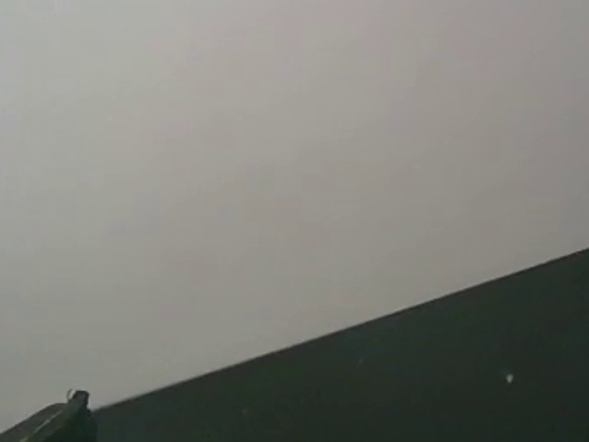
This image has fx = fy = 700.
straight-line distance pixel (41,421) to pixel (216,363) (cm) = 82.1
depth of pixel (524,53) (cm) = 63.7
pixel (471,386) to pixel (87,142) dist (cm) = 46.0
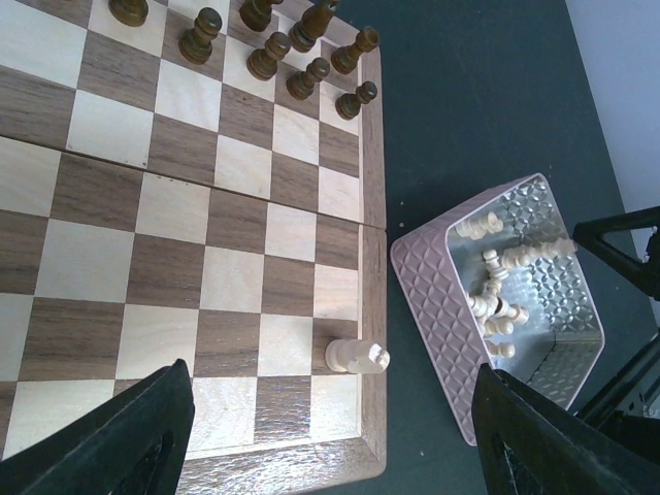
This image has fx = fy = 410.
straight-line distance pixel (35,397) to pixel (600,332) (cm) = 42.1
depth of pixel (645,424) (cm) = 40.5
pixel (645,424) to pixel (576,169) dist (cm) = 31.1
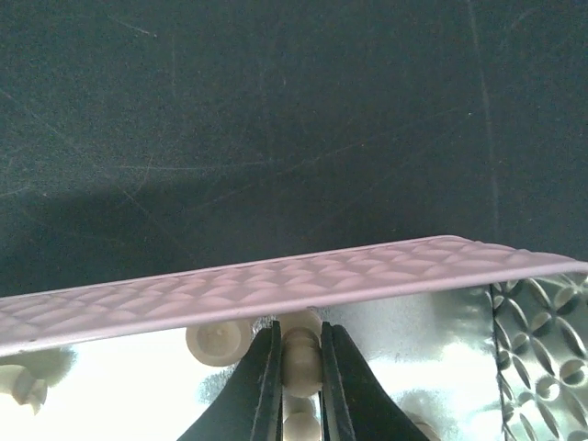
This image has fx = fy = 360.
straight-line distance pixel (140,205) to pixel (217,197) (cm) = 2.3
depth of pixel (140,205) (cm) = 10.6
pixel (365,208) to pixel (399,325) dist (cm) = 3.8
